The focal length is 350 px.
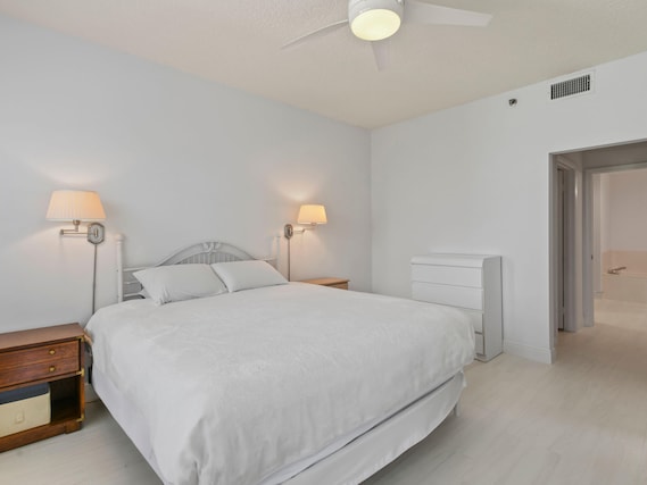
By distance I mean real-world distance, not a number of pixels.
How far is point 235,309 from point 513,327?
2.95 meters

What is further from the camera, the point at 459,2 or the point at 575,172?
the point at 575,172

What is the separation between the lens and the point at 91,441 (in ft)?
7.08

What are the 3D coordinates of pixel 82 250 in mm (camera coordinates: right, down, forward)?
(-1885, 62, 2695)

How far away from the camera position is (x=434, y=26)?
8.22 feet

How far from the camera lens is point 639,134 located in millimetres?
2942

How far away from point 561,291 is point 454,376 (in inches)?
122

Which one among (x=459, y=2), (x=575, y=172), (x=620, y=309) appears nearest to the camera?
(x=459, y=2)

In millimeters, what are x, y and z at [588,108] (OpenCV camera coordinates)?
(2402, -1217, 3194)

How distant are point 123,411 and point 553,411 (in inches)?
111

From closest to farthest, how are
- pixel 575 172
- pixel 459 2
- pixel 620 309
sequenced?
pixel 459 2 < pixel 575 172 < pixel 620 309

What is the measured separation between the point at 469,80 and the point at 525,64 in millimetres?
481

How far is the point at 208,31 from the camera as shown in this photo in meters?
2.55

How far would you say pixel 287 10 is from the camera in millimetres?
2301

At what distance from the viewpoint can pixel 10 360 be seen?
2041 millimetres

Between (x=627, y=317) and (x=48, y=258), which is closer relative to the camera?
(x=48, y=258)

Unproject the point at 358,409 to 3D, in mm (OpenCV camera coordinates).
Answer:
(155, 736, 1537)

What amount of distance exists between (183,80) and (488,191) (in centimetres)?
332

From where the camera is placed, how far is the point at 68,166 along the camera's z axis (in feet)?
8.63

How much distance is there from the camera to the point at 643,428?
2277mm

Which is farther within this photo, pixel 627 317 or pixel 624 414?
pixel 627 317

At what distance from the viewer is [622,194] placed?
7.40 m

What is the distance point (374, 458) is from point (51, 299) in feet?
8.24
